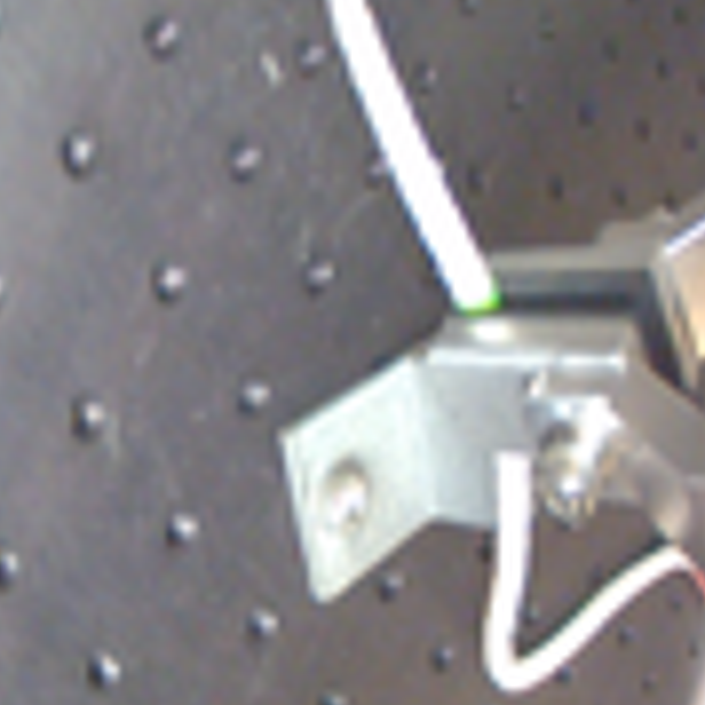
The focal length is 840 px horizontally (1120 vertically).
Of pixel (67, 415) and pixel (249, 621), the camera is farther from pixel (249, 621).
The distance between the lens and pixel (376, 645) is 0.189 m.
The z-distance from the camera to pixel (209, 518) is 0.162 m.
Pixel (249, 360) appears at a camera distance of 0.169 m.
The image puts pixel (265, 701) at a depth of 0.170 m.
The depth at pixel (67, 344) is 0.144 m.
